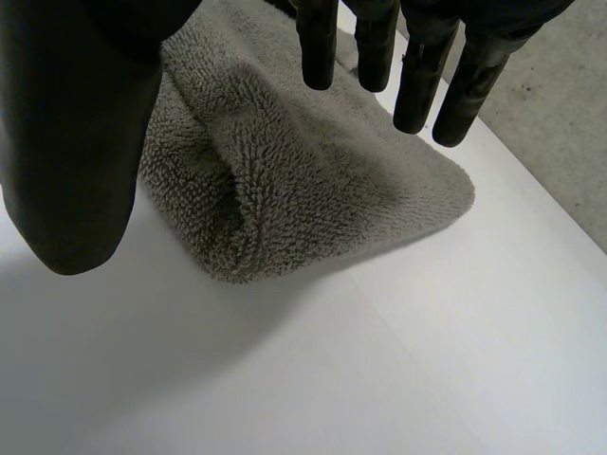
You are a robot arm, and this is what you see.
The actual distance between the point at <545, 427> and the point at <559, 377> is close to 6 cm.
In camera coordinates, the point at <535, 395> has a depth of 30 cm.
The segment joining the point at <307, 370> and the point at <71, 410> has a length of 12 cm.
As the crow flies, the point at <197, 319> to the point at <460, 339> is 20 cm.
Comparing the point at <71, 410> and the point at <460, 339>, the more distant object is the point at <460, 339>.
